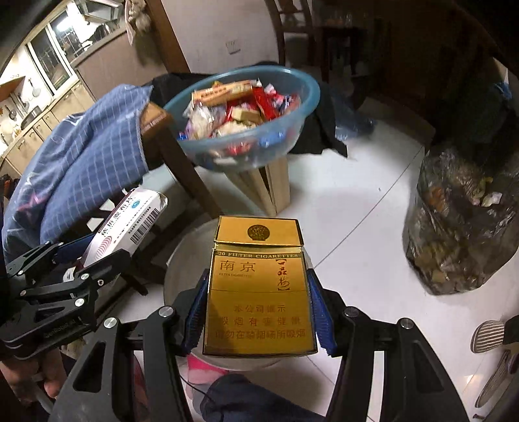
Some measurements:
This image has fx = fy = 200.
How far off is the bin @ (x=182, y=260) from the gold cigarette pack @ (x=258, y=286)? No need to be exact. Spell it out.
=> Twenty-nine centimetres.
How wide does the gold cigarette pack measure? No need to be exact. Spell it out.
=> Five centimetres.
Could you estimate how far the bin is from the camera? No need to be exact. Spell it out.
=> Thirty-five centimetres.
